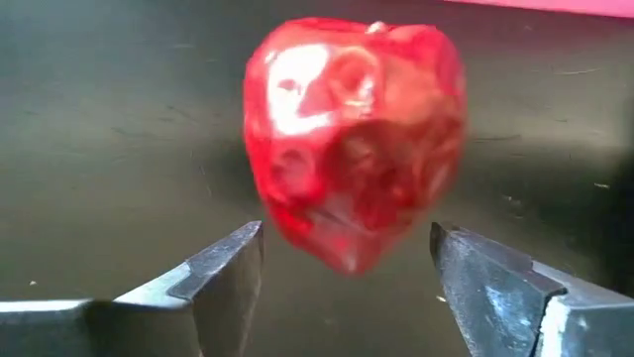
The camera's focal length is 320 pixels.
- Tell me if the point at (473, 60) is farther away than the glossy red pepper located at (353, 149).
= yes
- When you look at this picture and think about how far things are from the camera, which would you say is nearer, the point at (79, 327) or the point at (192, 249)?
= point at (79, 327)
- What's the distance to the point at (571, 129) from the camera position (cm)? Round it. Just the number.
= 16
- Need depth of the point at (31, 216) from the camera. Give it in cm. Round it. Just the number.
= 16
- Estimate how far from the lens the point at (595, 82) is. Give it in cm. Round it. Just the number.
= 16
- Has the point at (47, 219) got more than 10 cm of space between it and the camera?
= yes
